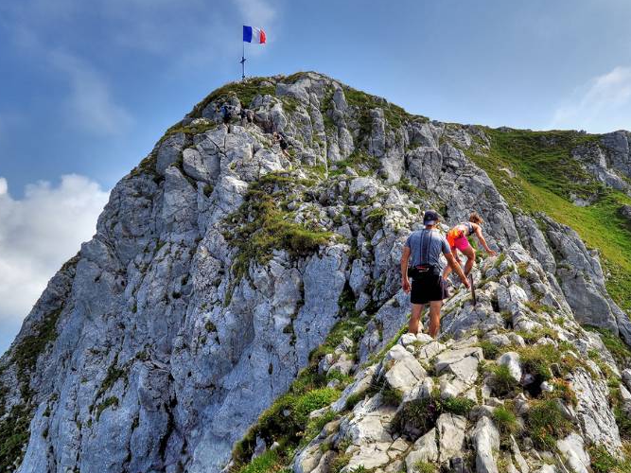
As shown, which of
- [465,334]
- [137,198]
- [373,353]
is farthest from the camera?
[137,198]

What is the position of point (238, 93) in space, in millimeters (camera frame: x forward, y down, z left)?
(53984, -21888, 11743)

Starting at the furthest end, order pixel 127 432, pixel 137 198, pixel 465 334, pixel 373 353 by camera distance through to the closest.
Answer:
pixel 137 198
pixel 127 432
pixel 373 353
pixel 465 334

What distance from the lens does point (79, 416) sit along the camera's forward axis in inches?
1277

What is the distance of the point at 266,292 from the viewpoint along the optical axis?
88.8 ft

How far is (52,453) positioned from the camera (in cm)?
3364

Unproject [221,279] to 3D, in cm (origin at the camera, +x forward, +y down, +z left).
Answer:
(3179, 382, 840)

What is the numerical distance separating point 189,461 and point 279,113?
40.5 meters

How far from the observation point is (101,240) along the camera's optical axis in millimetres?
43900

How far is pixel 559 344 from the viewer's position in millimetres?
10338

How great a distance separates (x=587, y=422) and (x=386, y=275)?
16157mm

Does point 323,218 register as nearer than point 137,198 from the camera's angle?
Yes

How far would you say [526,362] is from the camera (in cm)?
857

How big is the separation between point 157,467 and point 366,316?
70.6 feet

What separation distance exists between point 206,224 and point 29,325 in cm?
3575

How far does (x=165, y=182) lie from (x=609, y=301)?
53.4 meters

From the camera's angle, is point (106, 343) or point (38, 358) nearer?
point (106, 343)

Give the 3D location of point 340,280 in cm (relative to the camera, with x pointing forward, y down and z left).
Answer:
(2565, 311, -171)

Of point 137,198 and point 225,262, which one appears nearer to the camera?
point 225,262

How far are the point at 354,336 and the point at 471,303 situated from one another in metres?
8.61

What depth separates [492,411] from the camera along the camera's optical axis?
722cm

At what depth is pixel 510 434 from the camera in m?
6.90

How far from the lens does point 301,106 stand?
53.5 meters
